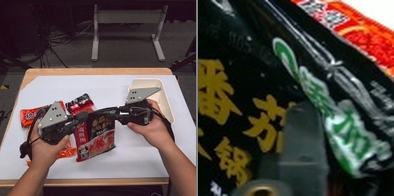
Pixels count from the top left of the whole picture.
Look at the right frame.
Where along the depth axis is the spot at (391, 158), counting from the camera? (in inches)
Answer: approx. 3.0 in
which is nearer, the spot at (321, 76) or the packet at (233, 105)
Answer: the spot at (321, 76)
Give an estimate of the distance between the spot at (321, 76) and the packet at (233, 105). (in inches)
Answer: approx. 1.9 in
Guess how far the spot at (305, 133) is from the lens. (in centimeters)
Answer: approx. 8.2 cm
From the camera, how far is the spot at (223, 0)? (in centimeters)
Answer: approx. 9.8 cm
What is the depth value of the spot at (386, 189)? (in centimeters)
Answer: approx. 8.5 cm
